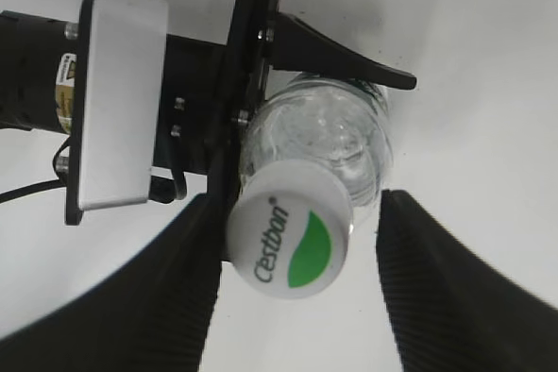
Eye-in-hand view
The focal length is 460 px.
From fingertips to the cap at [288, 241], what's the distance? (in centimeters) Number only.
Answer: 1.9
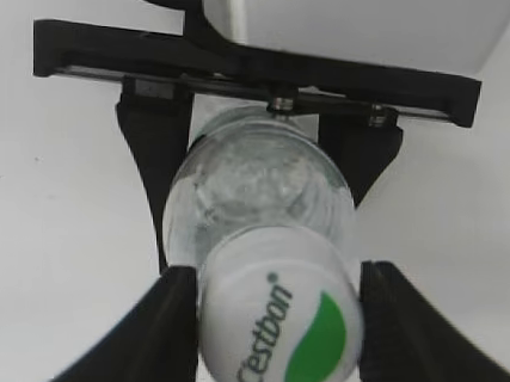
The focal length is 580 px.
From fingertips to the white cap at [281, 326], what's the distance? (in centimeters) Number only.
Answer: 2.3
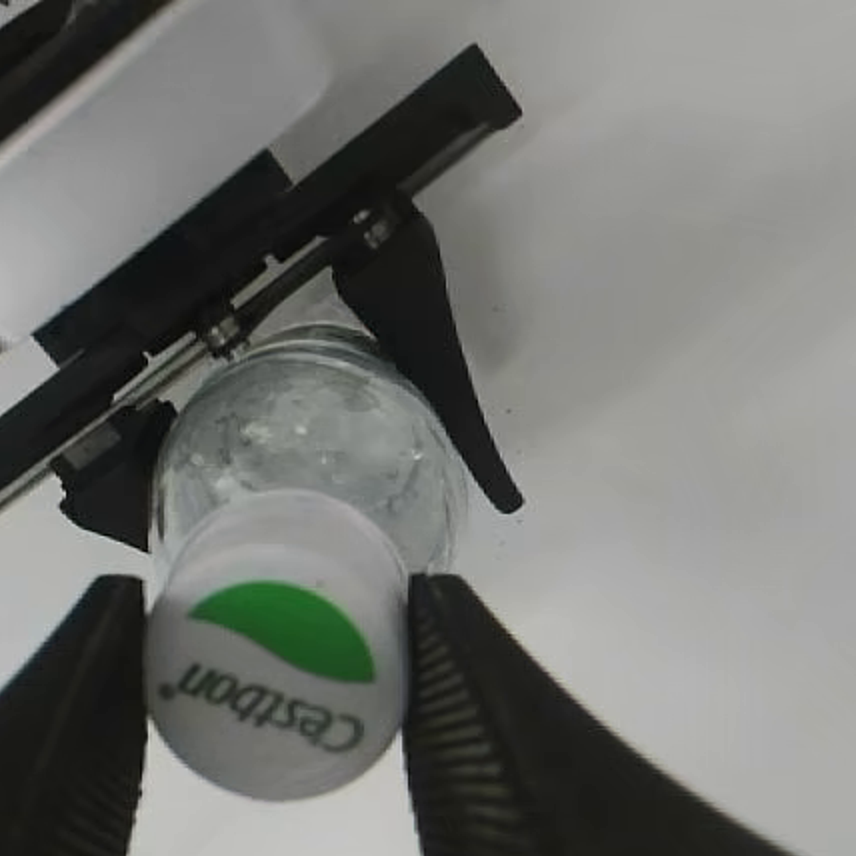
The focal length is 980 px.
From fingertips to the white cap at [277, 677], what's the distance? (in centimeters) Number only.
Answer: 2.1
